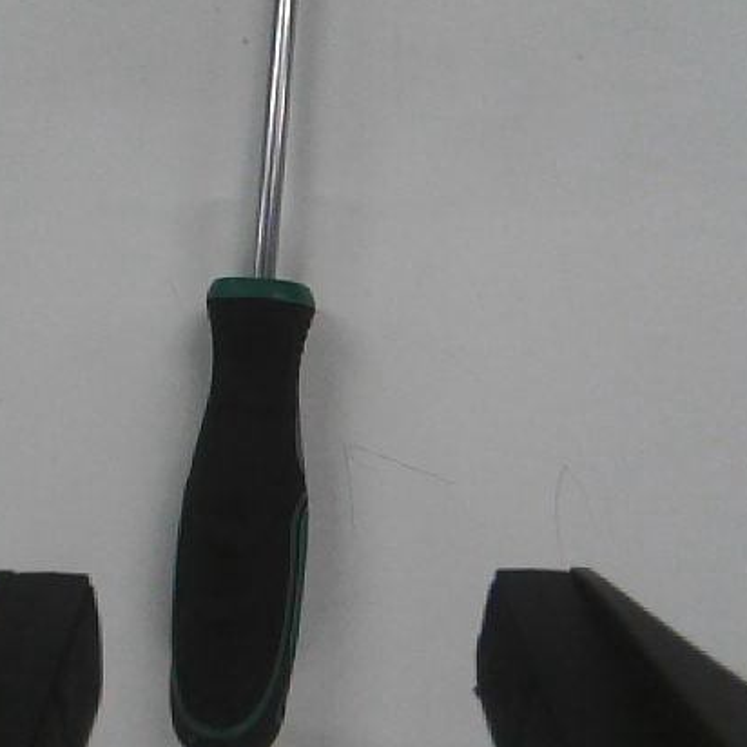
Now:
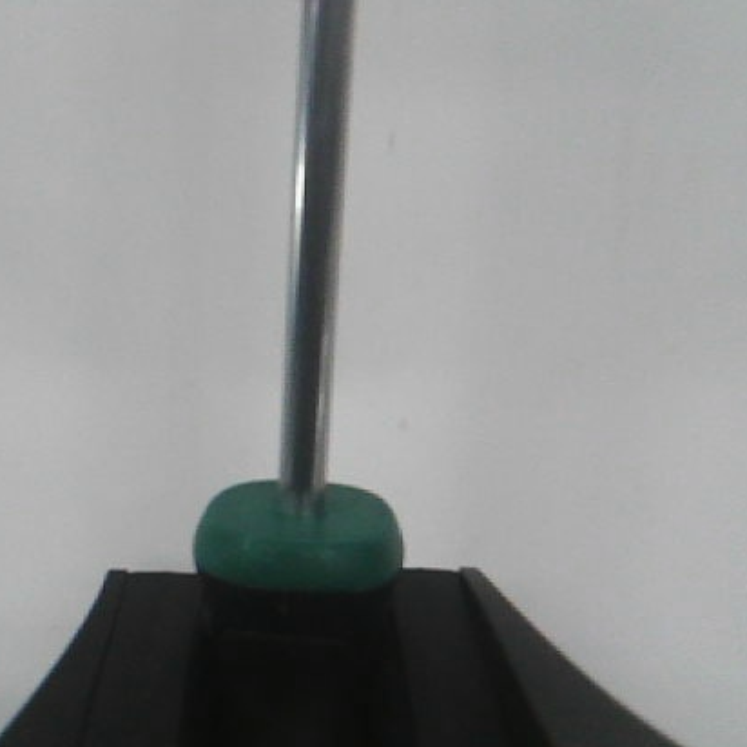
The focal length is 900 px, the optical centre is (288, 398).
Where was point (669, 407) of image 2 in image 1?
[441, 200]
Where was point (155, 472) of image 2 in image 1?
[72, 272]
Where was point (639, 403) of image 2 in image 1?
[420, 199]
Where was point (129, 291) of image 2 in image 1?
[50, 134]
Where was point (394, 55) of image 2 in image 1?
out of view
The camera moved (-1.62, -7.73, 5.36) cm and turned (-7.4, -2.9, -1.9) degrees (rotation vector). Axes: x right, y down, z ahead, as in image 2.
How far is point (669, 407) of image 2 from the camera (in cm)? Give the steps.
Match in image 1: (441, 200)
Lens distortion: small
Corrected for the turn = (441, 200) rotated by (7.4, 2.9, 1.9) degrees = (504, 77)
Parallax in y = 77 - 407 = -330 px
Pixels from centre = 77 - 398 = -321 px
Depth = (focal length × move down - pixels from centre × move ahead) / parallax = (900 × (-7.73) - (-321) × 5.36) / (-330) = (-6957 - (-1720.56)) / (-330) = -5236.44 / (-330) = 15.9 cm
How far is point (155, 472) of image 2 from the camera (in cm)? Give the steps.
Match in image 1: (72, 272)
Lens distortion: small
Corrected for the turn = (72, 272) rotated by (7.4, 2.9, 1.9) degrees = (121, 146)
Parallax in y = 146 - 472 = -326 px
Pixels from centre = 146 - 398 = -252 px
Depth = (focal length × move down - pixels from centre × move ahead) / parallax = (900 × (-7.73) - (-252) × 5.36) / (-326) = (-6957 - (-1350.72)) / (-326) = -5606.28 / (-326) = 17.2 cm
